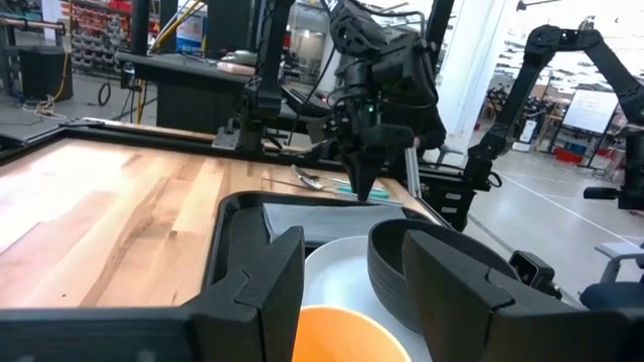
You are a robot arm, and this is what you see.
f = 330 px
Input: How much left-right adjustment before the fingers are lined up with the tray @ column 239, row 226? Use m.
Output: left by 0.135 m
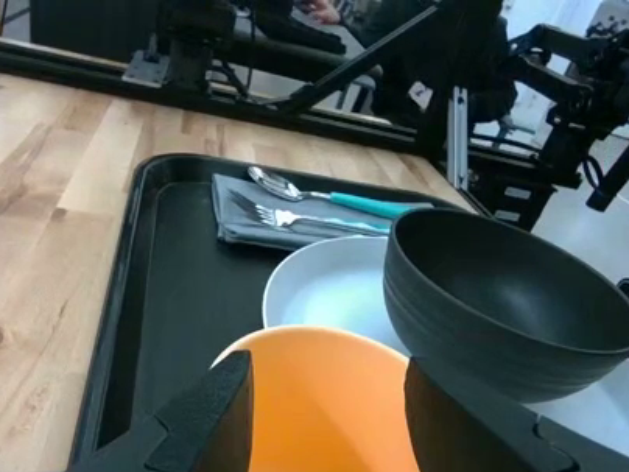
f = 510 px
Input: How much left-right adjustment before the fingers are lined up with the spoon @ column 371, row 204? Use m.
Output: right by 0.076 m
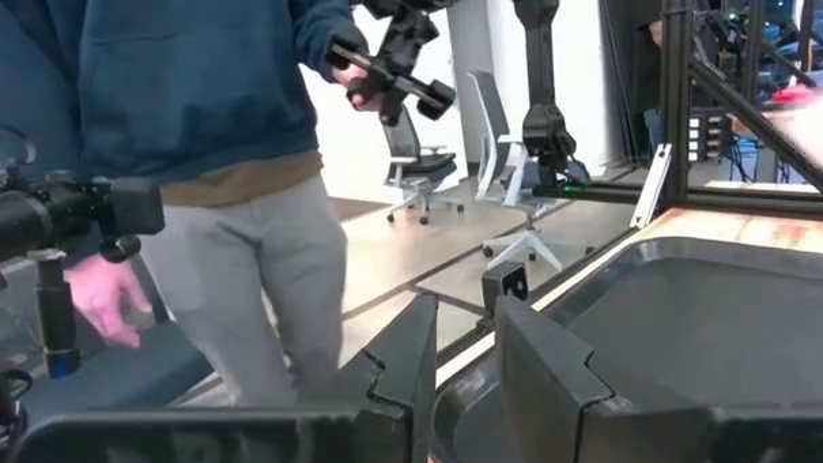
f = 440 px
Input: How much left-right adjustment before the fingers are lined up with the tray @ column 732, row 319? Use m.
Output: right by 0.269 m
